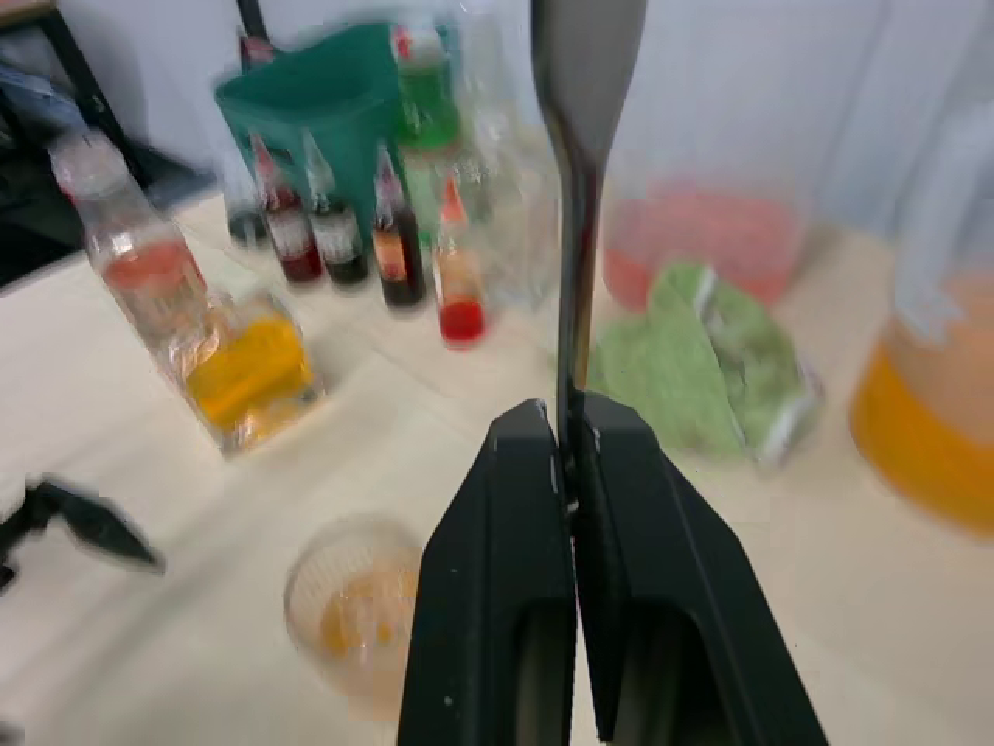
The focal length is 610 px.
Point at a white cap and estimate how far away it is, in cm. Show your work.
Position in the image: (87, 163)
Endpoints: (72, 133), (102, 193)
Span in pixels = sqrt((102 - 72)^2 + (193 - 133)^2) = 67 px
Physical span: about 4.3 cm
Distance from the camera = focal length * physical span / span in pixels = 610 * 4.3 / 67 = 39.1 cm
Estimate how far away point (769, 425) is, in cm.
38.8
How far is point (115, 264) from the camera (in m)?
0.405
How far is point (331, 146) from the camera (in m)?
0.505
